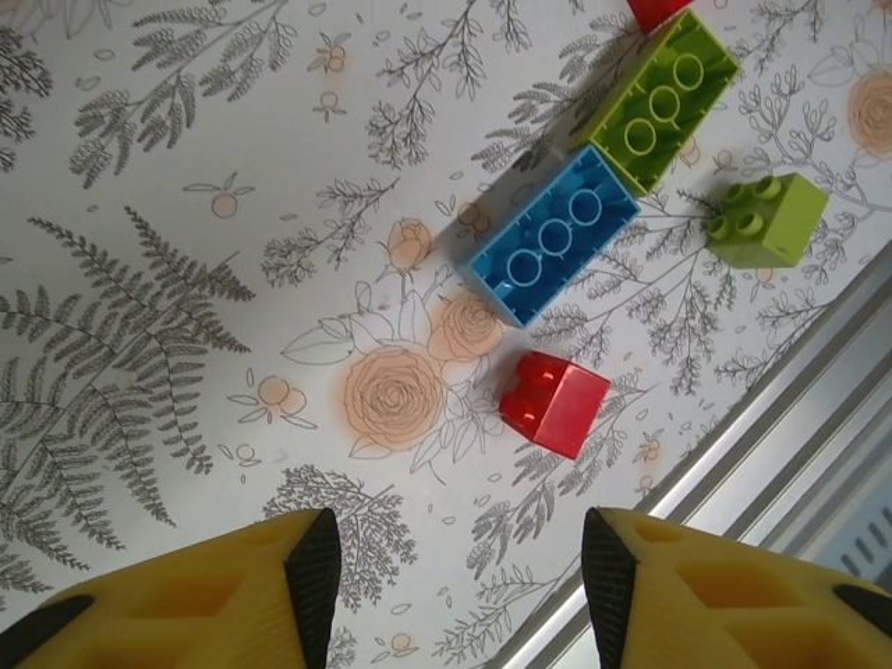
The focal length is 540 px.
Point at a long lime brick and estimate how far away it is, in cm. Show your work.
Position in the image: (655, 105)
Endpoints: (630, 81), (696, 128)
Span in pixels = √((696 − 630)² + (128 − 81)²) = 81 px
Physical span ≈ 3.1 cm
Depth = focal length × physical span / span in pixels = 540 × 3.1 / 81 = 20.7 cm
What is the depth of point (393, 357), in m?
0.205
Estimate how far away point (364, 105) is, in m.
0.194
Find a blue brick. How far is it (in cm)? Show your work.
Position in the image: (551, 237)
Endpoints: (524, 206), (584, 266)
Span in pixels = √((584 − 524)² + (266 − 206)²) = 85 px
Physical span ≈ 3.1 cm
Depth = focal length × physical span / span in pixels = 540 × 3.1 / 85 = 19.7 cm
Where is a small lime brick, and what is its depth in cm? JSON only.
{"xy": [764, 219], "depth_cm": 20.8}
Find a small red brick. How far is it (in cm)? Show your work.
Position in the image: (555, 404)
Endpoints: (532, 441), (570, 362)
Span in pixels = √((570 − 532)² + (441 − 362)²) = 88 px
Physical span ≈ 3.1 cm
Depth = focal length × physical span / span in pixels = 540 × 3.1 / 88 = 19.0 cm
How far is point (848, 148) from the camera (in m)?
0.249
